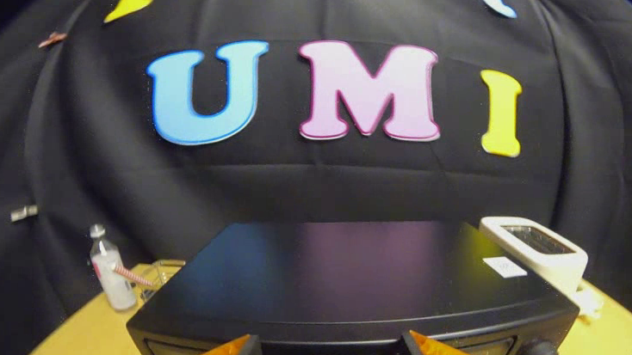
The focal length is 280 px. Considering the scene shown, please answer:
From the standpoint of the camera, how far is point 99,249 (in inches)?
15.44

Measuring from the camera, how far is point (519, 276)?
0.585 feet

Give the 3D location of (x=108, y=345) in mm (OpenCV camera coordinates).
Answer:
(-367, 297, 294)

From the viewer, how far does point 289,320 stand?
147 mm

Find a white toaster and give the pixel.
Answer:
(537, 251)

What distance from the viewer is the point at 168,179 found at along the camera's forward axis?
696 mm

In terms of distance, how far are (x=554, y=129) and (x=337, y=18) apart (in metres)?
0.845

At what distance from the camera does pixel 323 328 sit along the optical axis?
0.451 feet

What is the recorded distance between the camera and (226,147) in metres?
0.704

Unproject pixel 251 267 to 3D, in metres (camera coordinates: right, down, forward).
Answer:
(-0.056, 0.086, 0.223)

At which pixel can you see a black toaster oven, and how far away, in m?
(356, 278), 0.198 m

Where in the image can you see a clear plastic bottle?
(105, 272)

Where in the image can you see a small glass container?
(166, 272)

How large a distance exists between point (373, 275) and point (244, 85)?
0.656 m

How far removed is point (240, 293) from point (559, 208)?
3.735 ft

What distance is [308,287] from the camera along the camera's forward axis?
187mm

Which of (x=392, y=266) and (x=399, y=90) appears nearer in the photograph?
(x=392, y=266)

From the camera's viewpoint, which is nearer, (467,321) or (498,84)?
(467,321)

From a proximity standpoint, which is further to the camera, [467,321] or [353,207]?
[353,207]

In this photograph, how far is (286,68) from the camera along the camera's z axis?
0.694 m

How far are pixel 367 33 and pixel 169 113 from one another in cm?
58.8
